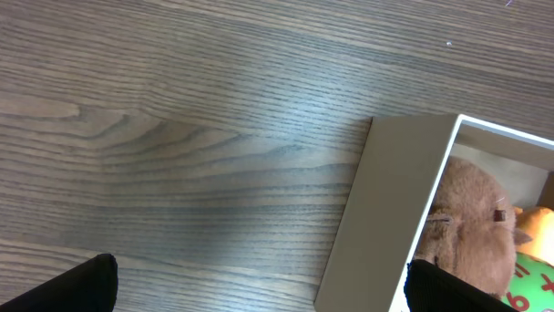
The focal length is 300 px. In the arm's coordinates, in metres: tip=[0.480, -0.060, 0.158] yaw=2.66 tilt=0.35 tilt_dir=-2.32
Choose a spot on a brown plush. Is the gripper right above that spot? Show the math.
Brown plush: at (469, 232)
Going straight down, the gripper lands at: (244, 180)
Offset right in the image ≈ 0.126 m
Offset up in the image ≈ -0.013 m
Image right, in the arm's axes = (cos(yaw), sin(yaw)) = (cos(2.66), sin(2.66)) = (-0.886, 0.463)
Image up, in the arm's axes = (-sin(yaw), cos(yaw)) = (-0.463, -0.886)
Move = offset right · image right + offset up · image up = 0.126 · (-0.886, 0.463) + (-0.013) · (-0.463, -0.886) = (-0.106, 0.070) m
Goal = tip + move = (0.480, -0.060) + (-0.106, 0.070) = (0.374, 0.010) m
Distance to move = √((-0.106)² + 0.070²) = 0.127 m
Lined up (within 0.02 m)? 0.127 ≥ 0.02, so no
